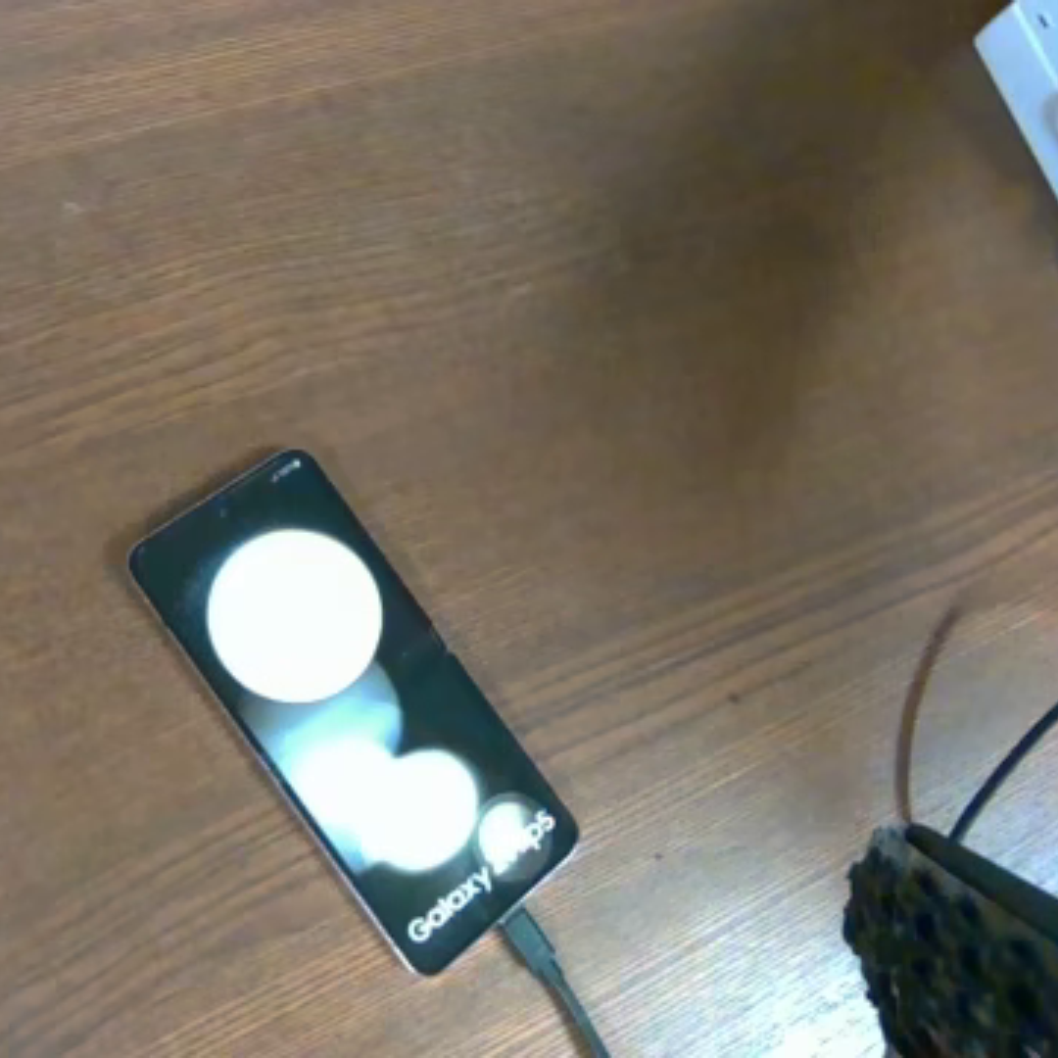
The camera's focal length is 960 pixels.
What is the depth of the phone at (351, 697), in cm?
31.1
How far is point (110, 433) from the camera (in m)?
0.32
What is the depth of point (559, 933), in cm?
31.5
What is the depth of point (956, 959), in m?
0.08
